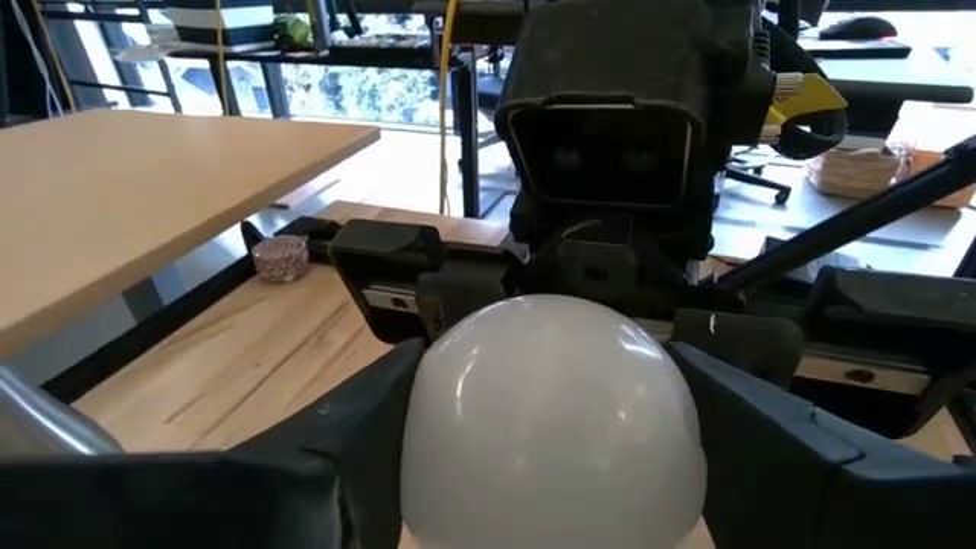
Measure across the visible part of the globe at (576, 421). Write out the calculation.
Real size ≈ 5.2 cm
Edges: (406, 421), (697, 421)
Size in pixels = 697 - 406 = 291 px
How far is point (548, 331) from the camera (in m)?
0.089
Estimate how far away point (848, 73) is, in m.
0.649
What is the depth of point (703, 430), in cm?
8.9
